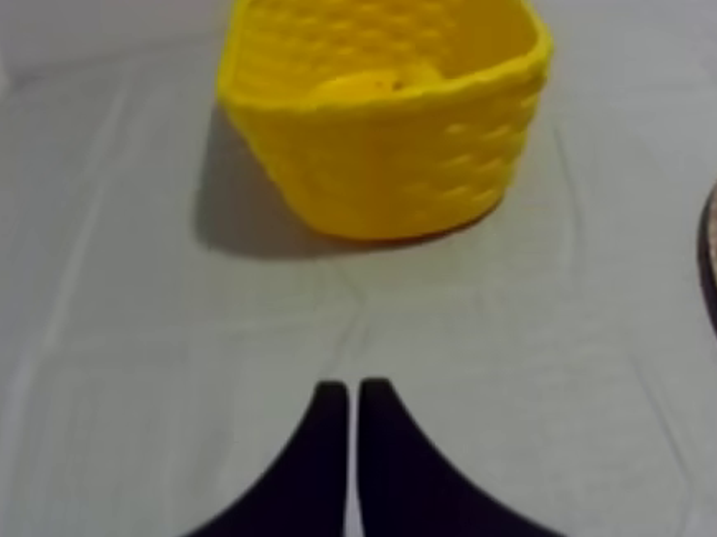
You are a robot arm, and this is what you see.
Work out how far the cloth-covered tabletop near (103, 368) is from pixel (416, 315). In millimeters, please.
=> Somewhere around 189 millimeters.
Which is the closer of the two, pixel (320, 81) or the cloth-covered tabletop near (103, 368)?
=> The cloth-covered tabletop near (103, 368) is the nearer one.
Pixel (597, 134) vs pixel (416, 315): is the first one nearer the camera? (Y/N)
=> N.
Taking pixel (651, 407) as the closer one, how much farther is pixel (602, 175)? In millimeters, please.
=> The gap is 133 millimeters.
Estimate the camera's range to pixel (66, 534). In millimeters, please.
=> I'd estimate 281 millimeters.
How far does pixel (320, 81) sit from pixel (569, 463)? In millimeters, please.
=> Estimated: 362 millimeters.
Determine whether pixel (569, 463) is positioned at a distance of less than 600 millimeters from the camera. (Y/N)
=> Y.
